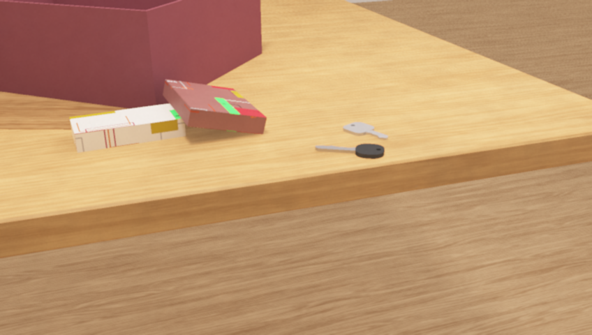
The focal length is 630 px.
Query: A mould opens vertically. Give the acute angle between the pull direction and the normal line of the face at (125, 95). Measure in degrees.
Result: 90°
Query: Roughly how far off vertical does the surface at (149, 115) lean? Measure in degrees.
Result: 90°
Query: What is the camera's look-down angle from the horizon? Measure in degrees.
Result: 24°
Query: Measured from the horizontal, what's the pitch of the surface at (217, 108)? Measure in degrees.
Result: 14°
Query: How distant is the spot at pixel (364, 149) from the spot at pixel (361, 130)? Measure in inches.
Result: 1.8 inches
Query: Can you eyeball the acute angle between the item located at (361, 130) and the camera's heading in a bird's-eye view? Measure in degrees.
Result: 42°
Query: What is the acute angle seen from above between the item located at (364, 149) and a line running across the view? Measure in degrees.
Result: 10°
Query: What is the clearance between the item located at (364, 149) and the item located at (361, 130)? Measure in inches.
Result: 0.8 inches
